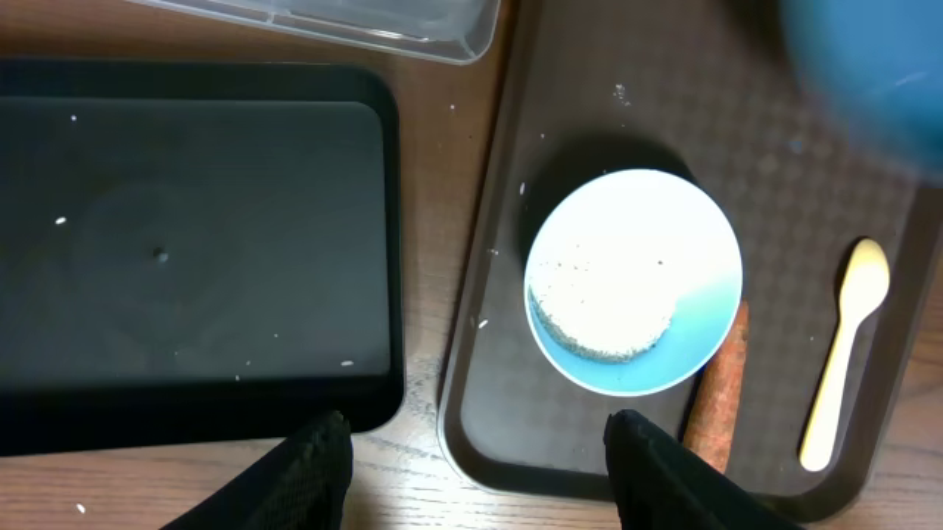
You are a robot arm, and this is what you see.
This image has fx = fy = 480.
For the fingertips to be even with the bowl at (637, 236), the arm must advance 0.194 m.
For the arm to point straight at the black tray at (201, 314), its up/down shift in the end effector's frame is 0.071 m down.
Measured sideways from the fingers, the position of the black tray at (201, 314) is 0.154 m left.
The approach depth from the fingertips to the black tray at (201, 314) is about 0.158 m.
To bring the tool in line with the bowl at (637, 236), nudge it right.
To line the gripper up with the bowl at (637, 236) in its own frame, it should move 0.097 m right and 0.037 m down.
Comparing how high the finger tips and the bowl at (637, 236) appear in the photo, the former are lower.
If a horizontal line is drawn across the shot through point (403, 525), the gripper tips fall above it.
